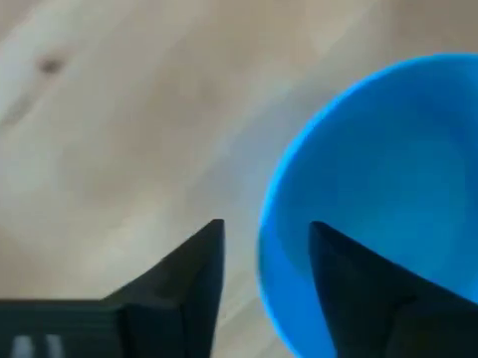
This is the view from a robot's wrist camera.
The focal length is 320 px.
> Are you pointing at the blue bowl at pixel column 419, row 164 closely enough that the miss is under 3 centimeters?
No.
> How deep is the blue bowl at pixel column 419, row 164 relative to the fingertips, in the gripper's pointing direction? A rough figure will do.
Still 4 centimeters.
